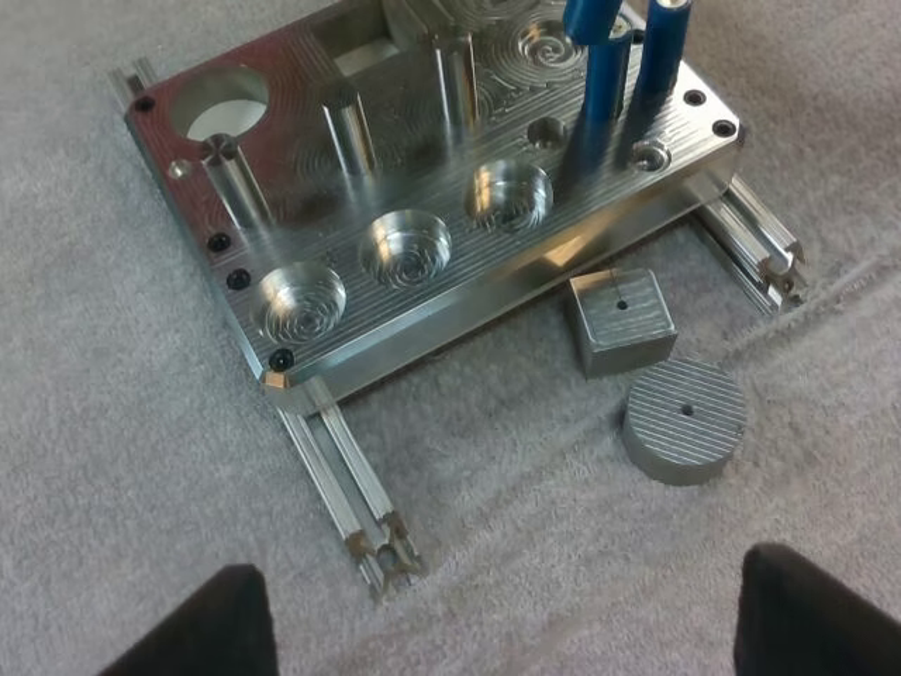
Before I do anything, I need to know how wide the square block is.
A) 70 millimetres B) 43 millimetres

B)

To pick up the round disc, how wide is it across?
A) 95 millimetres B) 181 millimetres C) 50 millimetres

C)

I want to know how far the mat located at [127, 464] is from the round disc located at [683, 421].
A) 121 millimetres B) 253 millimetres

B)

